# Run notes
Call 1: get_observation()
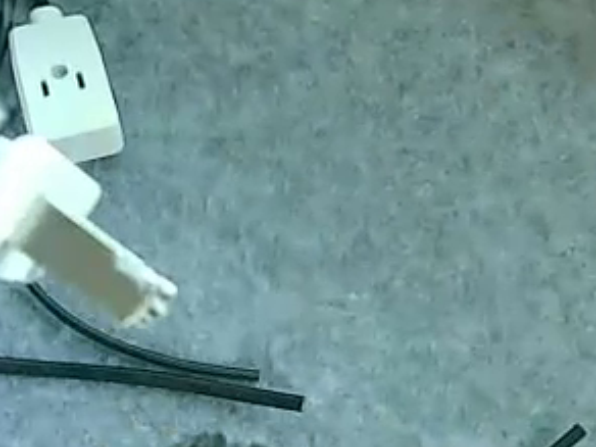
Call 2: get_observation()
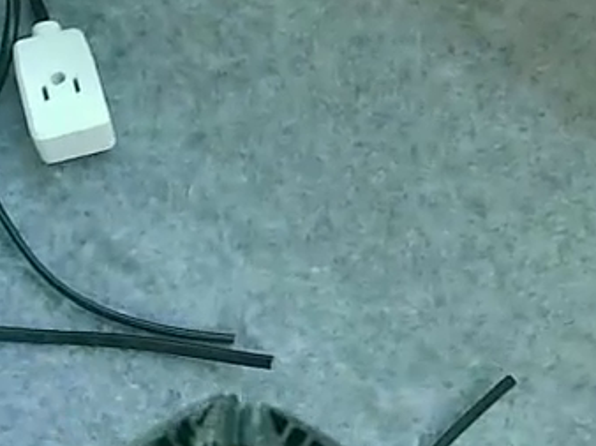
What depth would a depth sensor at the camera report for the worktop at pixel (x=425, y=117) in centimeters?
Approx. 35.2 centimetres
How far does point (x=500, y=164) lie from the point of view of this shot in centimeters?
Approx. 34.5 centimetres
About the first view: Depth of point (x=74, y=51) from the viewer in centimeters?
Approx. 31.9 centimetres
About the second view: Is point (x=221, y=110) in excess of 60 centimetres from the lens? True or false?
False
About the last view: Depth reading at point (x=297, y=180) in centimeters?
Approx. 33.9 centimetres
